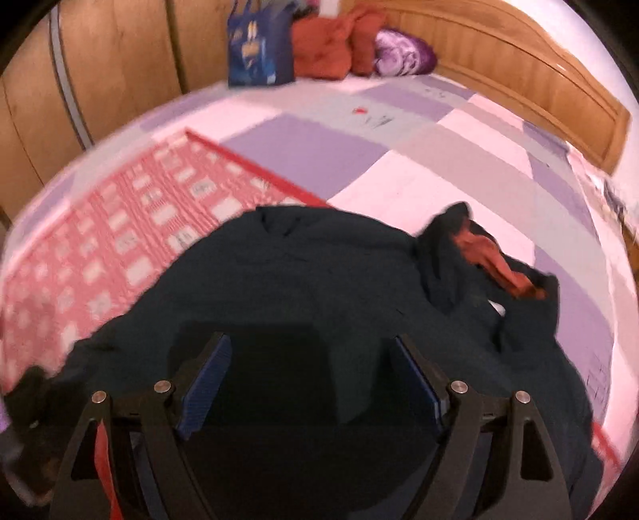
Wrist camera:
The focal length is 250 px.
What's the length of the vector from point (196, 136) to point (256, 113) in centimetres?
about 19.2cm

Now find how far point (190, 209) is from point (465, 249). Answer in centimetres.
about 38.7cm

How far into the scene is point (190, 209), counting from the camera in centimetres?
about 33.6cm

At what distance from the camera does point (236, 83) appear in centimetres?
about 74.6cm

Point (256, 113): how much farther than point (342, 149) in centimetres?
about 13.4cm

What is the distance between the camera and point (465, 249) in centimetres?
about 24.8cm

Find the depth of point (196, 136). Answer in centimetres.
about 49.8cm

